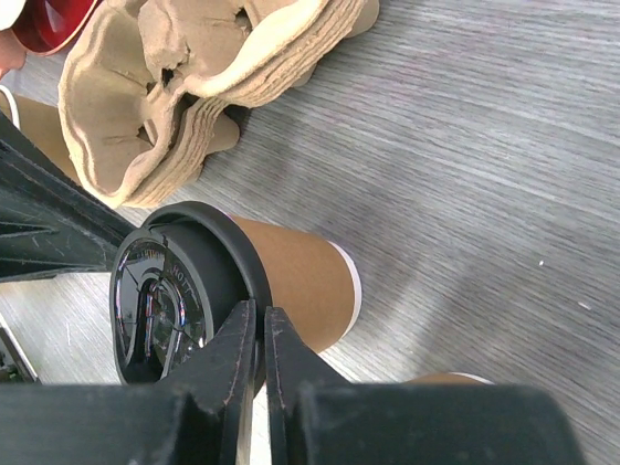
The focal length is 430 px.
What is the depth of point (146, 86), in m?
0.283
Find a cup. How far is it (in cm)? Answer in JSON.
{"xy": [196, 260], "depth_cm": 14.9}
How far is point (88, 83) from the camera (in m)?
0.275
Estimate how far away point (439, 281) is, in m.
0.201
